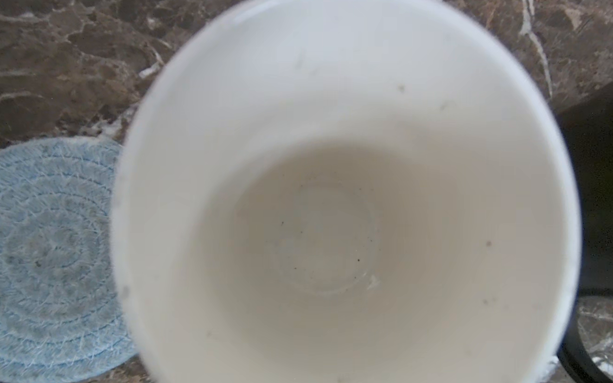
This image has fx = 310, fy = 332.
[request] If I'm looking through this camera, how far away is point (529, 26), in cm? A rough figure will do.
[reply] 21 centimeters
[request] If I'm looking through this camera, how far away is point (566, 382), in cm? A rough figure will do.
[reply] 16 centimeters
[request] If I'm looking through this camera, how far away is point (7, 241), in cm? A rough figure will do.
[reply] 15 centimeters
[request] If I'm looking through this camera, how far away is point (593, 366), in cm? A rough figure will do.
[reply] 13 centimeters
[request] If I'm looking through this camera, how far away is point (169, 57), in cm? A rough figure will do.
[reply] 18 centimeters
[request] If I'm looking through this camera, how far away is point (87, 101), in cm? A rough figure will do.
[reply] 17 centimeters
